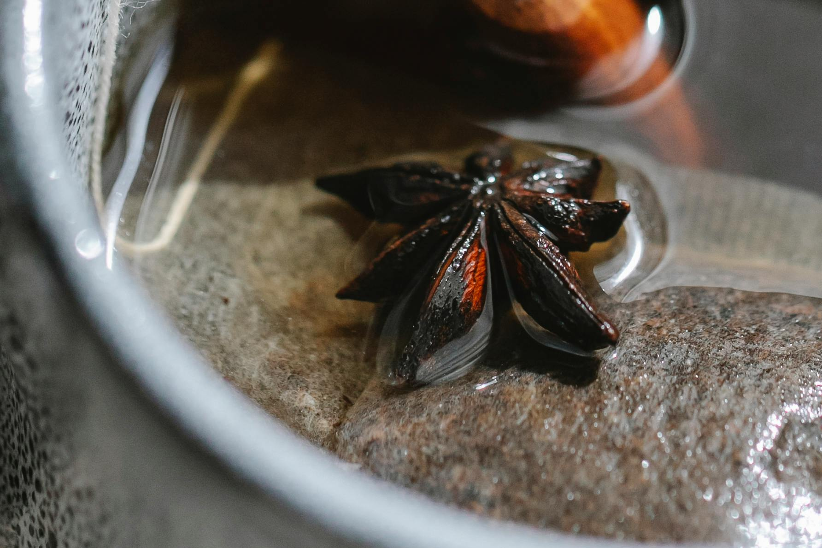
camera depth of the star anise (mm): 221
Euclidean the star anise seen at (481, 251)–the submerged tea bag seen at (629, 432) (mm): 22
